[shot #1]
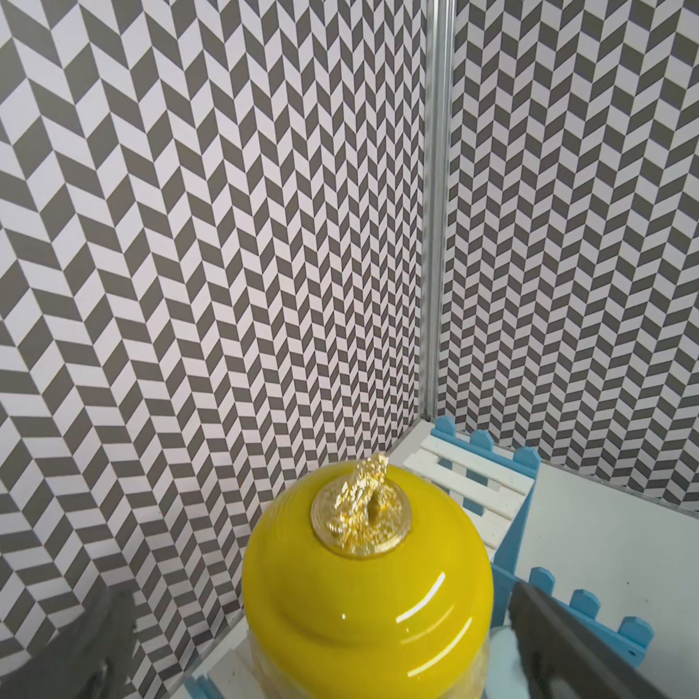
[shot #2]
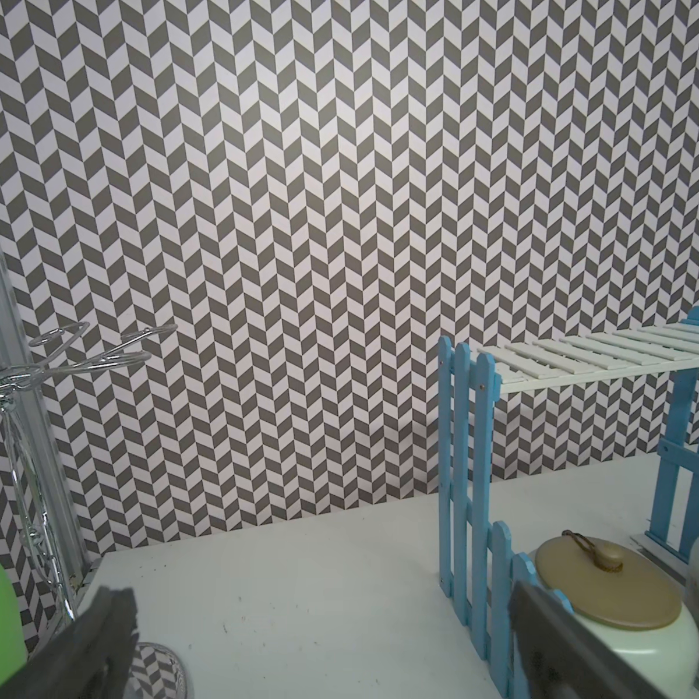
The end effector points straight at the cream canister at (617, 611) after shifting 24.3 centimetres right and 19.9 centimetres down.
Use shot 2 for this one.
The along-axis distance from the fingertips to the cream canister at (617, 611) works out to 12.6 centimetres.
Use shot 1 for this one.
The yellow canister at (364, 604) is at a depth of 16.1 centimetres.
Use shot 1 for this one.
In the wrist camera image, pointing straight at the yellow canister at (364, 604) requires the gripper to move down.
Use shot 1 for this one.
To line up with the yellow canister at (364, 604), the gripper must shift right.
